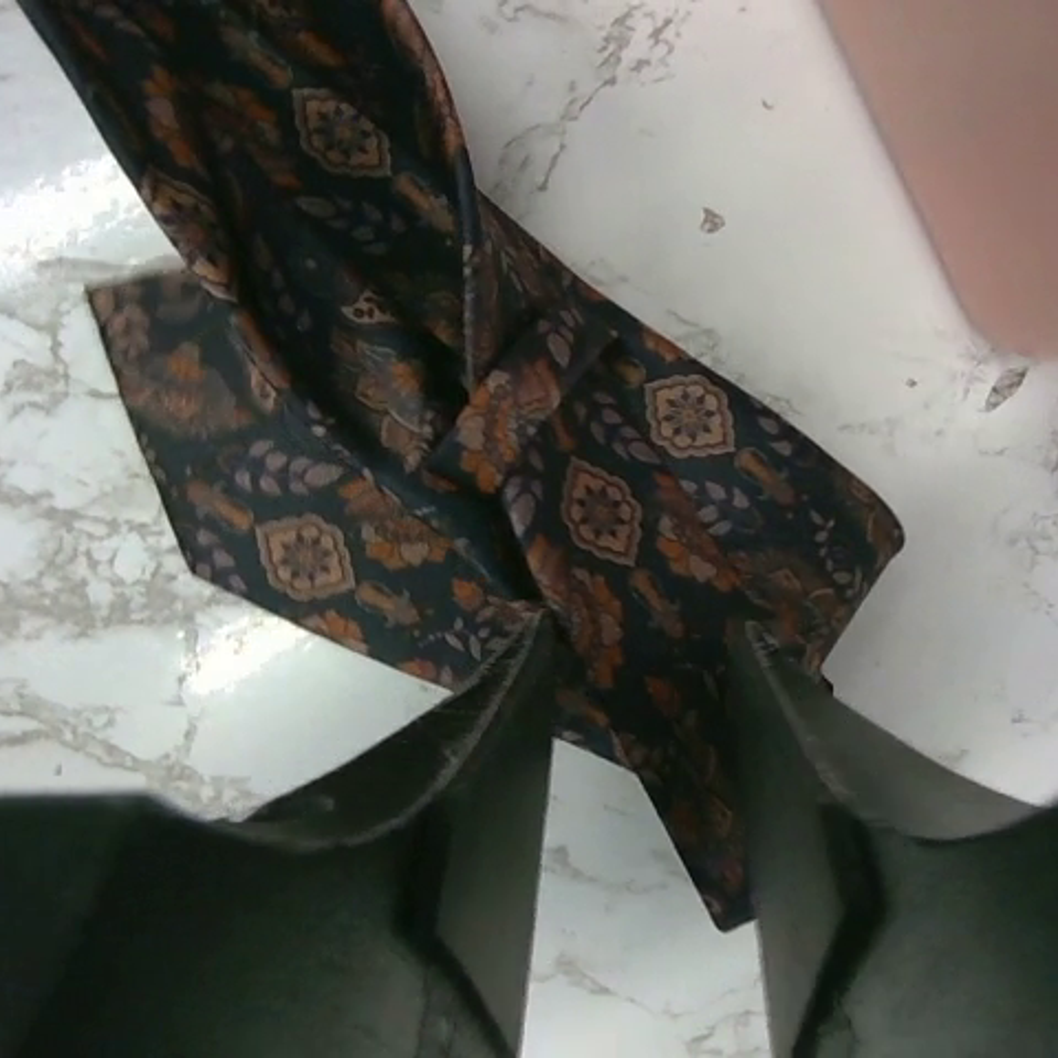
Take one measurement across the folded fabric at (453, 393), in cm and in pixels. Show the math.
True size: about 9.2 cm
Edge pixels: (242, 596), (575, 278)
Size in the image = sqrt((575 - 242)^2 + (596 - 278)^2) = 460 px
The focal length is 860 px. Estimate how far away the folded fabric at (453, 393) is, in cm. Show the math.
Distance from the camera = focal length * true size / size in the image = 860 * 9.2 / 460 = 17.2 cm
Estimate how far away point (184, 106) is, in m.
0.150
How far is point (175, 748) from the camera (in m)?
0.173
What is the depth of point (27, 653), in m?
0.165
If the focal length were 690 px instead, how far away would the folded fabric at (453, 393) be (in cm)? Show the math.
Distance from the camera = focal length * true size / size in the image = 690 * 9.2 / 460 = 13.8 cm
